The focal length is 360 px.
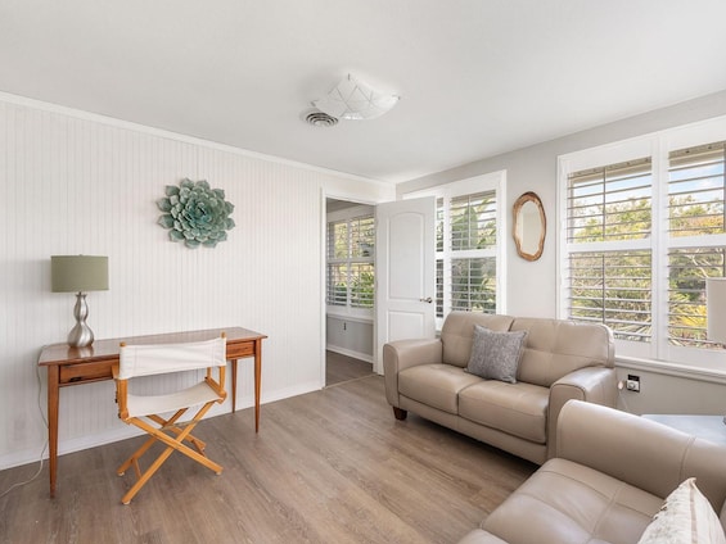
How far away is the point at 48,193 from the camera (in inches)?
100

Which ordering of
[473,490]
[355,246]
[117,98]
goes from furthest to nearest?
[355,246], [117,98], [473,490]

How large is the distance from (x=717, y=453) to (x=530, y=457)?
109 centimetres

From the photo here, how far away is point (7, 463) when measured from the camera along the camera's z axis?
2.40m

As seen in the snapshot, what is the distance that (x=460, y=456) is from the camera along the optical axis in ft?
7.91

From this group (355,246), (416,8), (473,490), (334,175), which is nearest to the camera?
(416,8)

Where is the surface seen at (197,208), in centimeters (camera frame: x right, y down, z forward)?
(-136, -53, 305)

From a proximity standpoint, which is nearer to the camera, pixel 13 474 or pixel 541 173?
pixel 13 474

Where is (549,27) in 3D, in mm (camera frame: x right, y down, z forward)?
(877, -1147, 1642)

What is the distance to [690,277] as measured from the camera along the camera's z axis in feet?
7.52

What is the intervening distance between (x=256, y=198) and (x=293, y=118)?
1.01 metres

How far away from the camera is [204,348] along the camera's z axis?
2.25 meters

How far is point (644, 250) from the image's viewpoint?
8.21 feet

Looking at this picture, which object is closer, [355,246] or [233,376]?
[233,376]

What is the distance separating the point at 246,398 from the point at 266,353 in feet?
1.42

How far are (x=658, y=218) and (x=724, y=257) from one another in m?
0.44

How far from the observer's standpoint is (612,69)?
6.49ft

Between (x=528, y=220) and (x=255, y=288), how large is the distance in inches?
103

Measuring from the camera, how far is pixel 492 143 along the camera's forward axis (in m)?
3.14

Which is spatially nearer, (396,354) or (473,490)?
(473,490)

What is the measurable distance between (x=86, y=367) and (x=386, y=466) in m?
1.92

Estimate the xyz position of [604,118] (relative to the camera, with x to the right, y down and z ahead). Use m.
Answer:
(1.82, -1.16, 2.62)

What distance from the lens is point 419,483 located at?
211cm
